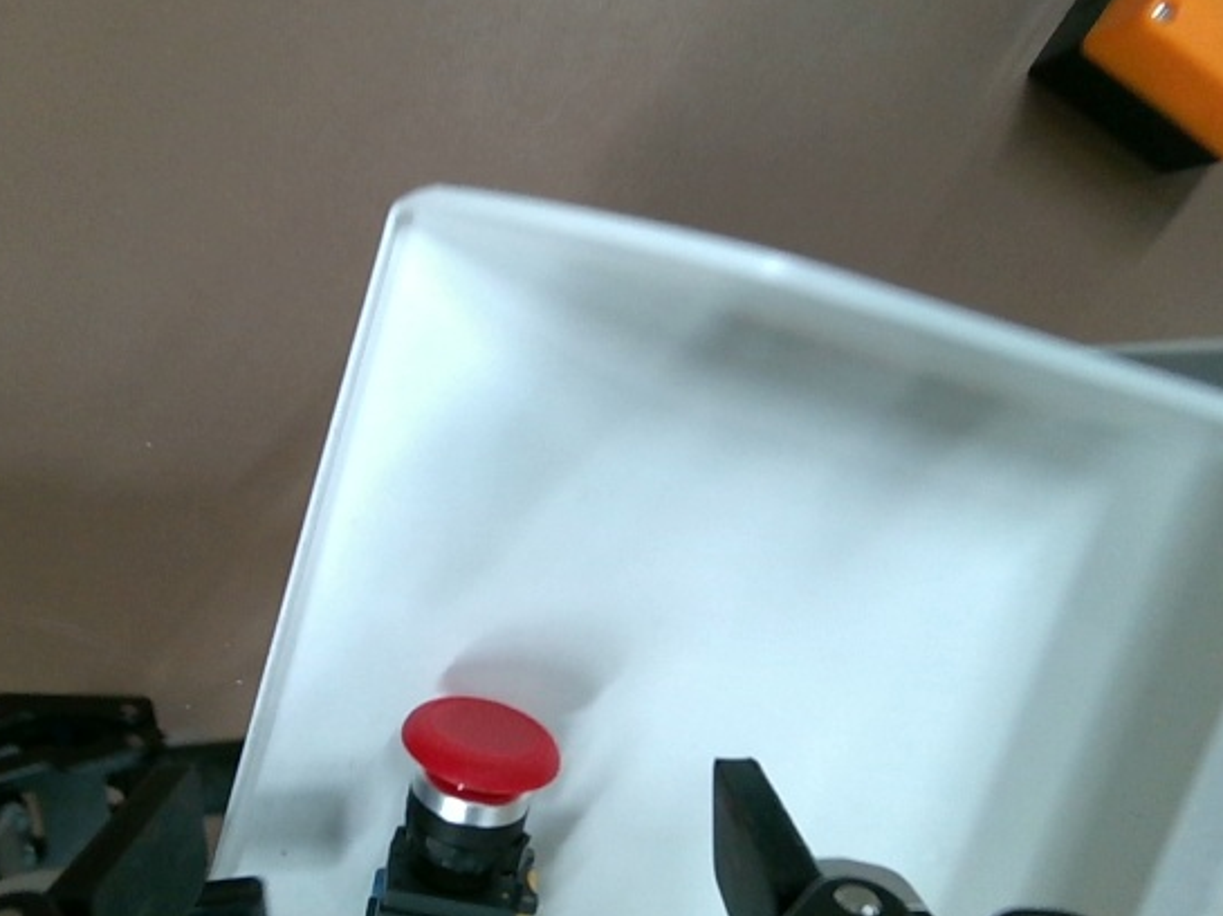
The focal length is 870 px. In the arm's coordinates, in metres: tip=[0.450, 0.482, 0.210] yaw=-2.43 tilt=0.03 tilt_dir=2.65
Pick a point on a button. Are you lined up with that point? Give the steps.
Button: pixel (465, 816)
Going straight down, the gripper lands at: (468, 653)
Gap right in the picture ~ 0.000 m
Gap up in the picture ~ -0.028 m
Picture right, in the arm's axes = (cos(yaw), sin(yaw)) = (cos(-2.43), sin(-2.43)) = (-0.757, -0.653)
Picture up, in the arm's axes = (-sin(yaw), cos(yaw)) = (0.653, -0.757)
Move = gap right * picture right + gap up * picture up = 0.000 * (-0.757, -0.653) + (-0.028) * (0.653, -0.757) = (-0.018, 0.021) m
New position = tip + move = (0.450, 0.482) + (-0.018, 0.021) = (0.432, 0.503) m
Length of the move = sqrt((-0.018)**2 + 0.021**2) = 0.028 m
Lined up (within 0.02 m)? 0.028 >= 0.02, so no
